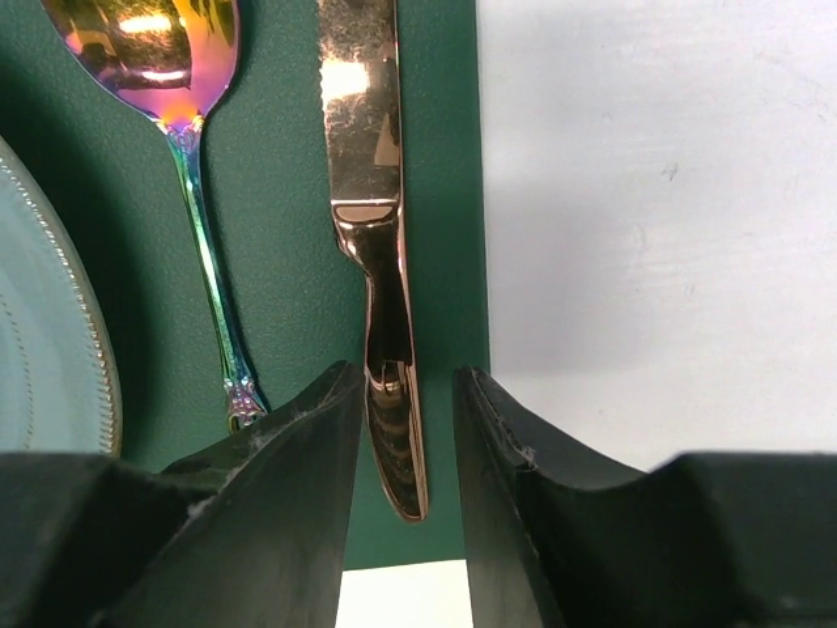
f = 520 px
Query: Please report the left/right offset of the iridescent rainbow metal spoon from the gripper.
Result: Left by 5 cm
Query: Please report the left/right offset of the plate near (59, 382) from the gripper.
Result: Left by 10 cm
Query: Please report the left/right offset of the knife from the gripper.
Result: Left by 1 cm
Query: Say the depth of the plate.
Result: 15 cm
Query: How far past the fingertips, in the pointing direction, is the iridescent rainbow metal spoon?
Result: 3 cm
